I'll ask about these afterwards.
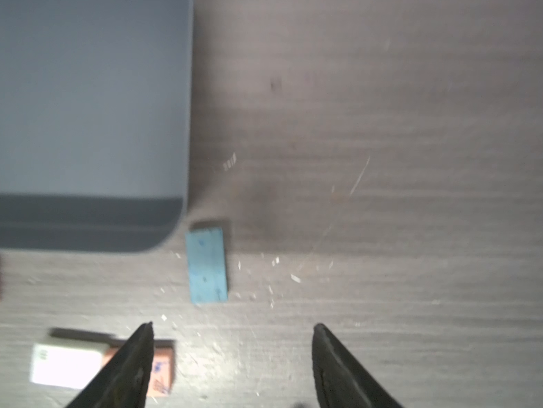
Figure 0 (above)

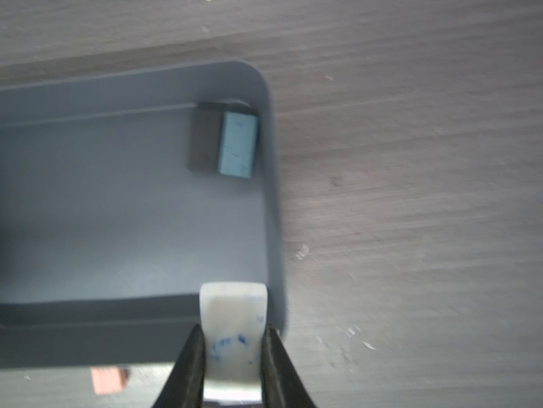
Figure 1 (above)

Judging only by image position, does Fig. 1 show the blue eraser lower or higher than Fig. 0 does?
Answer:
Higher
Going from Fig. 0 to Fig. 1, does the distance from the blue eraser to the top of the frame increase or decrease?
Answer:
Decrease
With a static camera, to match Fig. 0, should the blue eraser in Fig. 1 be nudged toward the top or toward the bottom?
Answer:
Toward the bottom
